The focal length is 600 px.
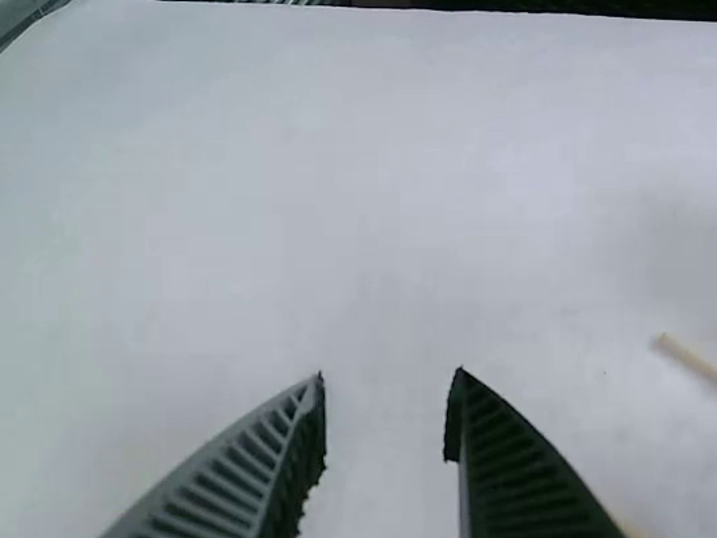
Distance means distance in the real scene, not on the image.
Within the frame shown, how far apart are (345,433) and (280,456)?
16.2 centimetres

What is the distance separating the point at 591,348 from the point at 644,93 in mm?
180

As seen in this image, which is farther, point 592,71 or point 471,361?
point 592,71

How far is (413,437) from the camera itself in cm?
25.3

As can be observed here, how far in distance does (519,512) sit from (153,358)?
0.251 meters

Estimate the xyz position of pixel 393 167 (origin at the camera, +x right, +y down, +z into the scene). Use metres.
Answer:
(0.021, -0.061, 0.360)

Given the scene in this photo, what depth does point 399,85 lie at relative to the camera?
0.412m

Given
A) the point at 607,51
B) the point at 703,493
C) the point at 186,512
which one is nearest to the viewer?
the point at 186,512

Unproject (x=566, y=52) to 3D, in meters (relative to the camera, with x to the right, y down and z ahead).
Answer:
(0.136, -0.141, 0.397)

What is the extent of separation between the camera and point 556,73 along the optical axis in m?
0.384

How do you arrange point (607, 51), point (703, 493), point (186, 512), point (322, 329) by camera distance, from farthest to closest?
point (607, 51) → point (322, 329) → point (703, 493) → point (186, 512)

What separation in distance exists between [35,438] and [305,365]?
136mm

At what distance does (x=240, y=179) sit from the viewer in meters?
0.383

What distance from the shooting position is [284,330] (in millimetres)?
302

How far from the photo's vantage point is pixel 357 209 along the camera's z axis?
344 mm

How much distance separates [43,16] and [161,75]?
236mm

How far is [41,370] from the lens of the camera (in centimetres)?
31.6

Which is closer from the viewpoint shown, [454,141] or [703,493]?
[703,493]

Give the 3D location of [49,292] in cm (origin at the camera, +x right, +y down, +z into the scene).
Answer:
(-18.1, 1.4, 35.3)

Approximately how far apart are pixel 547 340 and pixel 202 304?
0.583 ft

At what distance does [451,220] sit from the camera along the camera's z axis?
32.5 centimetres

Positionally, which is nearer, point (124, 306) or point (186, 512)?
point (186, 512)

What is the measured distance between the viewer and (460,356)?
0.893 feet
